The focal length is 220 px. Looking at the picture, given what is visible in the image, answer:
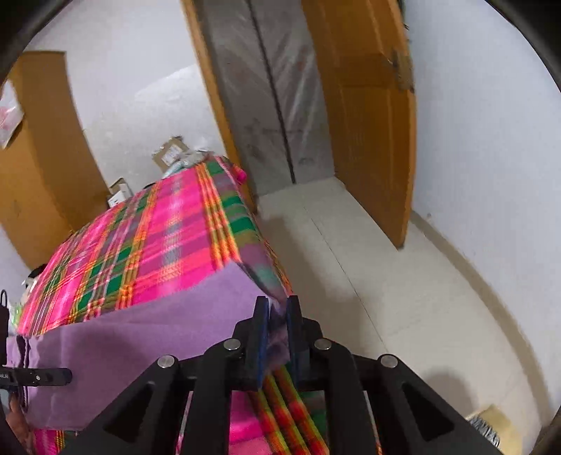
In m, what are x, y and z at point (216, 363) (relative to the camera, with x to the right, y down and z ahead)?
(-0.022, 0.042, 0.066)

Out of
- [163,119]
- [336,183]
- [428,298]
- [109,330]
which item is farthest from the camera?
[336,183]

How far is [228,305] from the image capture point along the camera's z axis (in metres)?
0.170

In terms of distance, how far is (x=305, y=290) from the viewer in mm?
1045

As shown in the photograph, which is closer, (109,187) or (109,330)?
(109,330)

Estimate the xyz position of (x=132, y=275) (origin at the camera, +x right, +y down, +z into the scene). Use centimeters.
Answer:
(-20.3, 4.1, 24.7)

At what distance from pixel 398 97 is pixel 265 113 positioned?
109.5 cm

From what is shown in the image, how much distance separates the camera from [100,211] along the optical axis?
43.22 inches

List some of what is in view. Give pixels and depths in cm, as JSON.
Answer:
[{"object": "cloth", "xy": [157, 315], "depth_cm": 17.8}, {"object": "plaid blanket", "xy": [157, 228], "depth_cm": 33.0}, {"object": "orange wooden door", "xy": [368, 139], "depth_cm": 103.9}]

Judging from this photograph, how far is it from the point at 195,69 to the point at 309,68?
2.891 feet

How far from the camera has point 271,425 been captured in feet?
0.325

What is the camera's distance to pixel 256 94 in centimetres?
133.5

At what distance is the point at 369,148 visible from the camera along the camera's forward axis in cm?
108.0

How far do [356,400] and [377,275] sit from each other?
1.059 metres

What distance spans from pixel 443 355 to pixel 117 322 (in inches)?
39.60

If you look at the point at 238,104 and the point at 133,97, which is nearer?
the point at 133,97

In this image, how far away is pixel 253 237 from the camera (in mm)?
247

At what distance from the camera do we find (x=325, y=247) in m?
1.233
